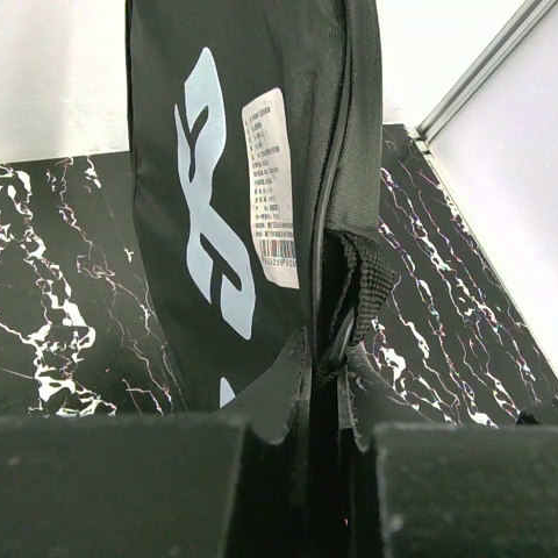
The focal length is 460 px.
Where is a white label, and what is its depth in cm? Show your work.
Location: (265, 128)
Opposite edges: (262, 94), (278, 284)
Apparent size = √((278 − 262)² + (284 − 94)²) = 191 px
True size ≈ 5.7 cm
Depth = focal length × true size / apparent size = 460 × 5.7 / 191 = 13.7 cm
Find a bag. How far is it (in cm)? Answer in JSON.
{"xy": [255, 93], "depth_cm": 13.5}
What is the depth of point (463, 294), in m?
0.670
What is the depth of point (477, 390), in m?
0.604
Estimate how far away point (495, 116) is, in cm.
72.5
